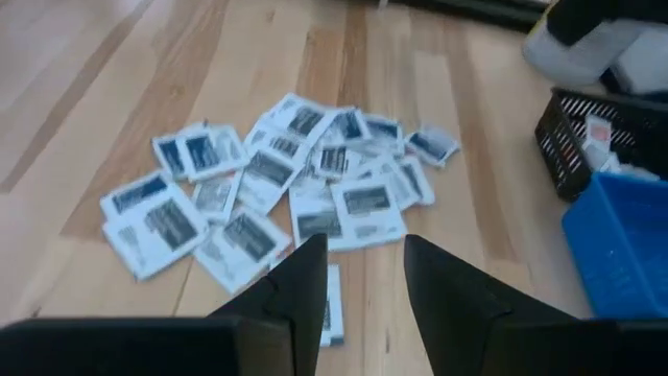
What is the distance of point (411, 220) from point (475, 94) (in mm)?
204

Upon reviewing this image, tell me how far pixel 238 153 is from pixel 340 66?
0.167 metres

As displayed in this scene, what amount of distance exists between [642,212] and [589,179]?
7.2 centimetres

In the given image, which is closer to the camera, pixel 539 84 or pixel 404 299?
pixel 404 299

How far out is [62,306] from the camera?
20.2 centimetres

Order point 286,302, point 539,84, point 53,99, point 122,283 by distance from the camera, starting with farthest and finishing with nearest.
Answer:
point 539,84 > point 53,99 > point 122,283 > point 286,302

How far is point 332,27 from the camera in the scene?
0.418 m

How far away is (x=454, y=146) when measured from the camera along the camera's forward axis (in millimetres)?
337

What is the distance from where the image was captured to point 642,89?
16.47 inches

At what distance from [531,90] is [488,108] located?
8.5cm

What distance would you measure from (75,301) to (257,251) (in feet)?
0.368

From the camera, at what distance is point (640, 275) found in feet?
0.726

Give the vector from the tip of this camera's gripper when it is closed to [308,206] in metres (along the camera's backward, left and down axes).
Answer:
(-0.160, 0.031, -0.005)

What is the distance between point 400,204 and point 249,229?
123 millimetres

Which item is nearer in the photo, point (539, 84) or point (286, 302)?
point (286, 302)

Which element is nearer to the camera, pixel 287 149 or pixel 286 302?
pixel 286 302

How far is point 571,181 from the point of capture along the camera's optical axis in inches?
11.93

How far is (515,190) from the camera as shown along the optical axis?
321 millimetres

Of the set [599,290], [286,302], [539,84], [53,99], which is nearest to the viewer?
[286,302]

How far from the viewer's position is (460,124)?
1.182 feet

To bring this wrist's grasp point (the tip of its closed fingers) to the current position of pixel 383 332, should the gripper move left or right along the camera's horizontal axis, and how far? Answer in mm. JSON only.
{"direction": "right", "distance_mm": 23}

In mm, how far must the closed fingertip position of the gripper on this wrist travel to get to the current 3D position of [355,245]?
151

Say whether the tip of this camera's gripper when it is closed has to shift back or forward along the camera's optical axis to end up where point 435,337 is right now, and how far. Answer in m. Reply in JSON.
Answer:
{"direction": "back", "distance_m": 0.028}

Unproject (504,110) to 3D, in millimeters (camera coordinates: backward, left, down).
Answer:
(-388, -196, -91)

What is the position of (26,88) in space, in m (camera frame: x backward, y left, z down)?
(-0.286, 0.262, -0.086)

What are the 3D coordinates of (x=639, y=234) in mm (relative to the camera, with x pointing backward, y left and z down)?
(-310, -281, 42)

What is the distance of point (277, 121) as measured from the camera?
1.019 ft
